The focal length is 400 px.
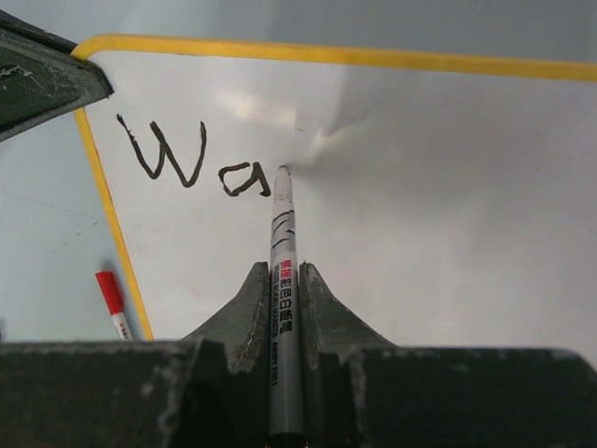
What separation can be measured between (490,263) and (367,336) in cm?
17.0

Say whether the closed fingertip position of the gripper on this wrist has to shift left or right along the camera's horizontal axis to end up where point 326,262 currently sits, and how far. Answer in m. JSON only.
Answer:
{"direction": "right", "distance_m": 0.021}

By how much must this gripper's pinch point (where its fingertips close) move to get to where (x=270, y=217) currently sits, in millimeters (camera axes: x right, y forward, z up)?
(-11, 71, 22)

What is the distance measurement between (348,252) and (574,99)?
0.413 ft

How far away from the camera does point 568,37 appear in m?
0.394

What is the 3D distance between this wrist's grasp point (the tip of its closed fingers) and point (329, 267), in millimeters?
92

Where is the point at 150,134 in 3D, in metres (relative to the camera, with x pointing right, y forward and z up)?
(-0.073, 0.195, 0.044)

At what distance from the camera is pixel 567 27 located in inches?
15.59

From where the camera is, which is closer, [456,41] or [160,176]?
[160,176]

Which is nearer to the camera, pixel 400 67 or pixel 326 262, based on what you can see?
pixel 400 67

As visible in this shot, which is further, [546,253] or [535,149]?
[546,253]

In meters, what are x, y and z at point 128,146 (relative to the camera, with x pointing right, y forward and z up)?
(-0.086, 0.200, 0.039)

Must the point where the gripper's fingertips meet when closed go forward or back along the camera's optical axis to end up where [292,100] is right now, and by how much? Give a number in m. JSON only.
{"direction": "forward", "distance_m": 0.029}

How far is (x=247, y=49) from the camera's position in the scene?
6.55 inches

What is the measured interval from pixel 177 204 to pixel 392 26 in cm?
30.4

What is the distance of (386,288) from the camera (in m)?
0.243

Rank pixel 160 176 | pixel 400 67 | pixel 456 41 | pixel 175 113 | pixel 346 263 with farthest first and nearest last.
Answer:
pixel 456 41 → pixel 346 263 → pixel 160 176 → pixel 175 113 → pixel 400 67

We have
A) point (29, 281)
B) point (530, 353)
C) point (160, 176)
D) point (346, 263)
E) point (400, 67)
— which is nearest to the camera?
point (530, 353)

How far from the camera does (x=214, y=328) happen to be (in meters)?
0.085

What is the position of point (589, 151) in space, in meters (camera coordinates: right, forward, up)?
(0.129, 0.180, 0.032)

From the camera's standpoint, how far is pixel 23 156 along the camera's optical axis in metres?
0.388

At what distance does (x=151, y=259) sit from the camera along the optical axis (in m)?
0.248

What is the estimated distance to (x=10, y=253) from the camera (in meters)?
0.374

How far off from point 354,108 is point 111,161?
127 mm

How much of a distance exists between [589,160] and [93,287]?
1.254 feet

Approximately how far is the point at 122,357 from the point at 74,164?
414 mm

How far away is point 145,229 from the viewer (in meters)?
0.234
